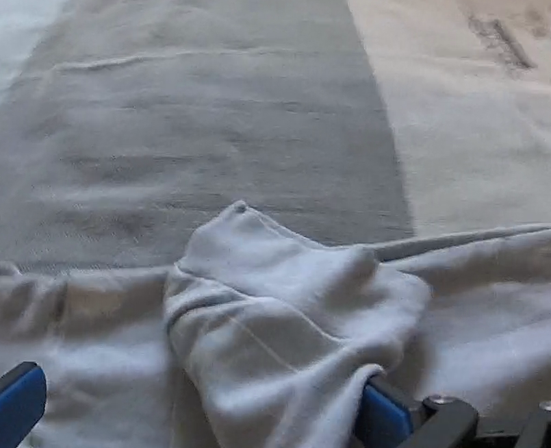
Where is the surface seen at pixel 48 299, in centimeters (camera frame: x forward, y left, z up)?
(18.0, 8.6, -2.8)

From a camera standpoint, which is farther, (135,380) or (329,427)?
(135,380)

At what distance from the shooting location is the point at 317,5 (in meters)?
0.368

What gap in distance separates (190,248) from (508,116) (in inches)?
8.08

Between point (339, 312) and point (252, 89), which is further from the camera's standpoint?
point (252, 89)

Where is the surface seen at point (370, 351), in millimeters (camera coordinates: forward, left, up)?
(155, -30, -39)

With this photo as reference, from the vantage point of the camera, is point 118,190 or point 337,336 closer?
point 337,336

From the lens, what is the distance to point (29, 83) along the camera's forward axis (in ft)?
0.995

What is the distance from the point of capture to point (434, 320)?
186mm

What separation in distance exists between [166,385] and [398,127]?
0.582 feet

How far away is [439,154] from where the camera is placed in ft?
0.823

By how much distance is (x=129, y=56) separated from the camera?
0.318 meters

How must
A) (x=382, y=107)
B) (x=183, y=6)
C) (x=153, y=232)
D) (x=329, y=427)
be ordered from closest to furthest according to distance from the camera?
(x=329, y=427) < (x=153, y=232) < (x=382, y=107) < (x=183, y=6)

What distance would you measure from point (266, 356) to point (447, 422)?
74 millimetres

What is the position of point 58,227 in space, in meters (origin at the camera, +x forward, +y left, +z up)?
(0.219, 0.099, -0.001)

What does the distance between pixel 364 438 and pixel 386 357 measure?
0.032 metres

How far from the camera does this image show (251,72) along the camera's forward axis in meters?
0.298

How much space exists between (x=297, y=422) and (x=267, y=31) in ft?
0.896

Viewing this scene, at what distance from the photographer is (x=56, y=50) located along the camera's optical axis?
1.088 feet

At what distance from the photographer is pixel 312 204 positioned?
0.227m

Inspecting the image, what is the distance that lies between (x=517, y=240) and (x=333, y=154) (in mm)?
97

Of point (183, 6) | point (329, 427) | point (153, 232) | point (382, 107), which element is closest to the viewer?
point (329, 427)

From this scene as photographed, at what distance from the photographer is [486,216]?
0.734ft
